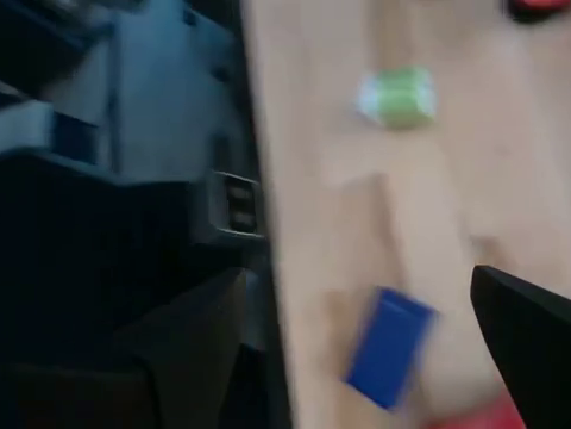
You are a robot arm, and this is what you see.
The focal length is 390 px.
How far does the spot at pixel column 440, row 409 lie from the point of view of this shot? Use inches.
~8.1 in
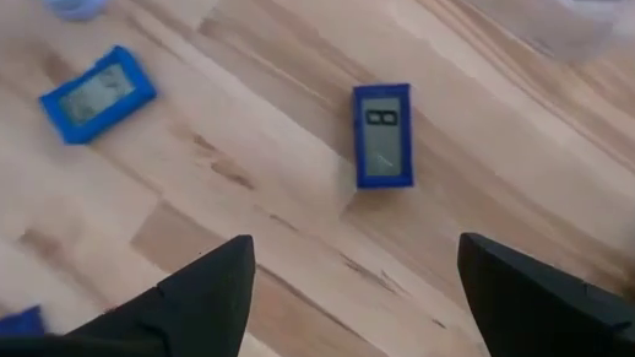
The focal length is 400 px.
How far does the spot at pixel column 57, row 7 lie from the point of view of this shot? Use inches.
~9.7 in
